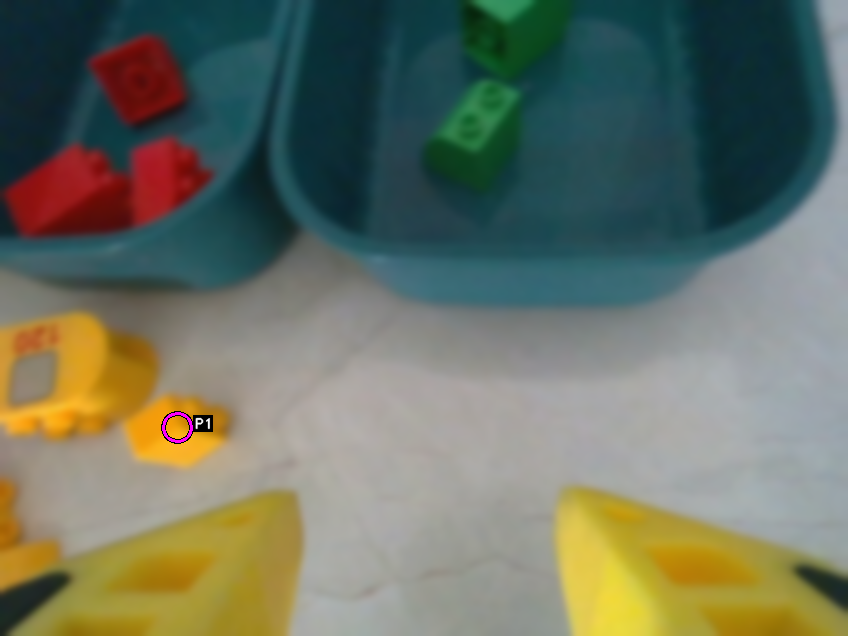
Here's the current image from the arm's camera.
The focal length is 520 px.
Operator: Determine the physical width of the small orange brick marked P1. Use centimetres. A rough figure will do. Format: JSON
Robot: {"value_cm": 4}
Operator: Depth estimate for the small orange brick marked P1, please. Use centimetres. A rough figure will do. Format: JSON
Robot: {"value_cm": 18}
